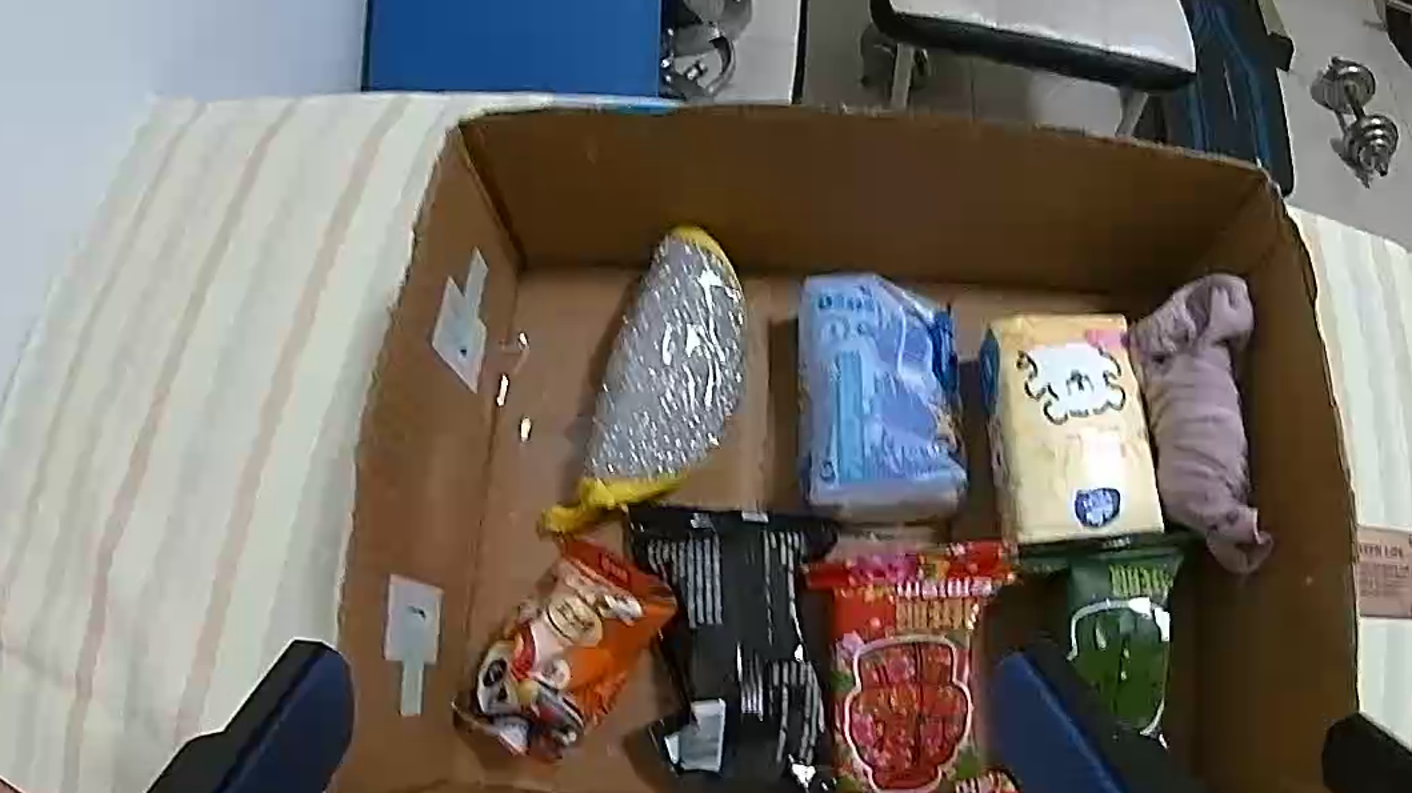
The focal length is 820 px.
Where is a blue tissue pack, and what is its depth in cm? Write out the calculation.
Position in the image: (874, 396)
Endpoints: (877, 276), (884, 522)
Size in pixels = √((884 − 877)² + (522 − 276)²) = 246 px
True size ≈ 10.1 cm
Depth = focal length × true size ÷ size in pixels = 820 × 10.1 ÷ 246 = 33.7 cm
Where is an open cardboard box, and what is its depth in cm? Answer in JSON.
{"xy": [1318, 516], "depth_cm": 22.7}
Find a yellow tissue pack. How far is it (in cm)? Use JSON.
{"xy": [1071, 424], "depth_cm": 29.1}
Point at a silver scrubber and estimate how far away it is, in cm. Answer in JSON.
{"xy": [670, 375], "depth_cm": 32.2}
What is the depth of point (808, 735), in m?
0.284
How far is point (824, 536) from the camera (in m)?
0.324
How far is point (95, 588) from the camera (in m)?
0.354
